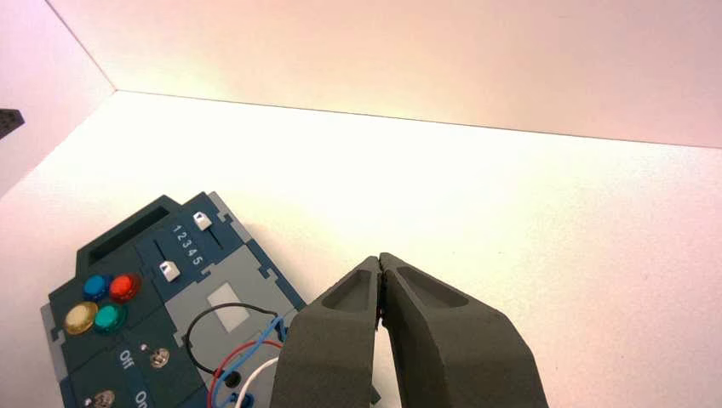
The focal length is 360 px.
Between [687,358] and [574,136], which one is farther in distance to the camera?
[574,136]

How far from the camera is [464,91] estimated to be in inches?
20.26

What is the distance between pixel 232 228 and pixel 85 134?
53.7cm

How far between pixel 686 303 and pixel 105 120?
0.970 metres

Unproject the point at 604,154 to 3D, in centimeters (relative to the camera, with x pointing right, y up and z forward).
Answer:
(33.9, 7.0, 48.8)

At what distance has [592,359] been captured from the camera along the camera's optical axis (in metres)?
0.349

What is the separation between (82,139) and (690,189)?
994mm

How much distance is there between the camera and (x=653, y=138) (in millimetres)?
477

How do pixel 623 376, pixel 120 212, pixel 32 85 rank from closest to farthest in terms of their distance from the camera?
pixel 623 376 < pixel 120 212 < pixel 32 85

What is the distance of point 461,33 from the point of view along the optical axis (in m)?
0.451

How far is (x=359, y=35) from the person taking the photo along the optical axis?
49.9 centimetres

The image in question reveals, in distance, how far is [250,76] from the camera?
62.6 centimetres

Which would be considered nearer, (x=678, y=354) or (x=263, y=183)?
(x=678, y=354)

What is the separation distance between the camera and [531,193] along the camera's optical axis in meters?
0.471

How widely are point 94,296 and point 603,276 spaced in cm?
54.6

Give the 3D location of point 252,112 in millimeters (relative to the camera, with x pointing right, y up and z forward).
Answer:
(-192, 174, 672)

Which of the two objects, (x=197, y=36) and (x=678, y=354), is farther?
(x=197, y=36)

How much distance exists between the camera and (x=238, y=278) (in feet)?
1.205

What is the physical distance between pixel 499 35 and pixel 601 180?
8.99 inches

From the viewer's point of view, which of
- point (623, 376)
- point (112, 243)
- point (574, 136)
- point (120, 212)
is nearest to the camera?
point (623, 376)

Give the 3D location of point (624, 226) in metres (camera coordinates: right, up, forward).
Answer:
(0.318, -0.024, 0.424)

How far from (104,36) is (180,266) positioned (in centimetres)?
55.2

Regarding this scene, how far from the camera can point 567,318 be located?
375 millimetres
